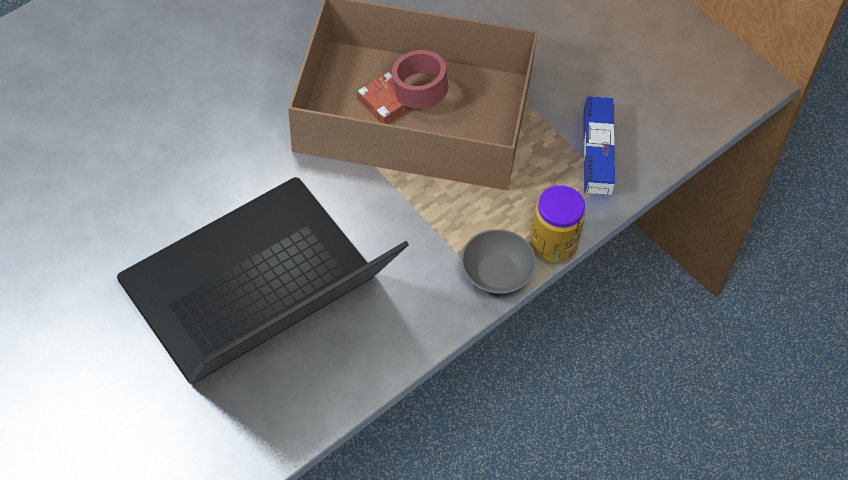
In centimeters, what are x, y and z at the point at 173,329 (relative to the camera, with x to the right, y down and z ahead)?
(-39.5, 14.1, 212.0)

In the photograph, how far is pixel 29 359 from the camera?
2.097 m

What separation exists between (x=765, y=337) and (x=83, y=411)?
1606 mm

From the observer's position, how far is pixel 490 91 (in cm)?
241.1

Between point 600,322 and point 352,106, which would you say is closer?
point 352,106

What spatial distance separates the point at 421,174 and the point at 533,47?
11.50 inches

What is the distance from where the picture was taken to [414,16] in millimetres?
2361

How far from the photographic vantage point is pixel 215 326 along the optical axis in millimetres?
2124

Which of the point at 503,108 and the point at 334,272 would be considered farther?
the point at 503,108

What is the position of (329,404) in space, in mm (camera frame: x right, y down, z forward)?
(-146, 253, 2072)

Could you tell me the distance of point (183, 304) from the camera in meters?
2.144

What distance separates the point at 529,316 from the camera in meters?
3.023

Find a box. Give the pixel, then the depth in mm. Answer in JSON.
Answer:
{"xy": [382, 99], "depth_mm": 2358}

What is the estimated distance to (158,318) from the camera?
213.0 cm

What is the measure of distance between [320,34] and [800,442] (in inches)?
53.79

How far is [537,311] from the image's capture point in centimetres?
303.1

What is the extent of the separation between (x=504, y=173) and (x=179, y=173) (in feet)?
1.818

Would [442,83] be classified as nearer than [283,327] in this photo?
No
